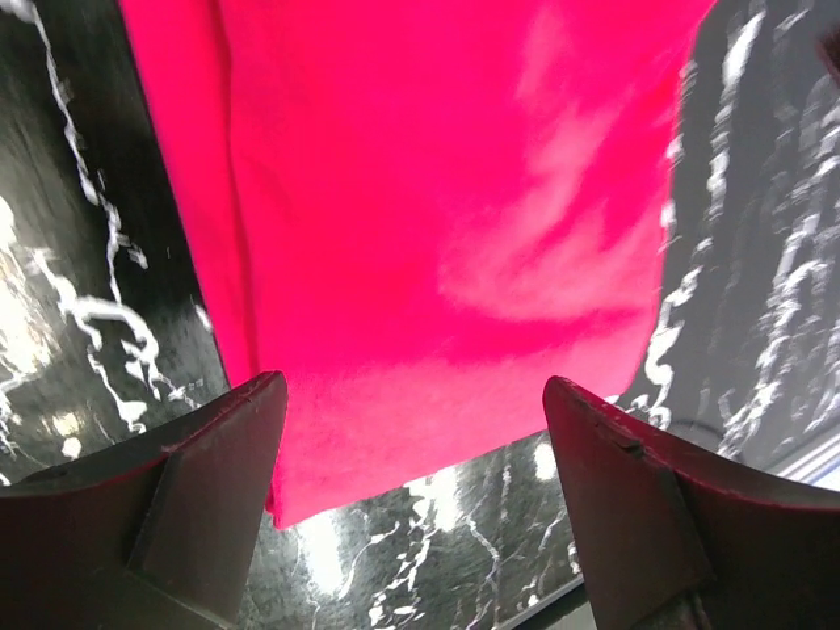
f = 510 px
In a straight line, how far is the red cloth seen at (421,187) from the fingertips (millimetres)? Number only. 64
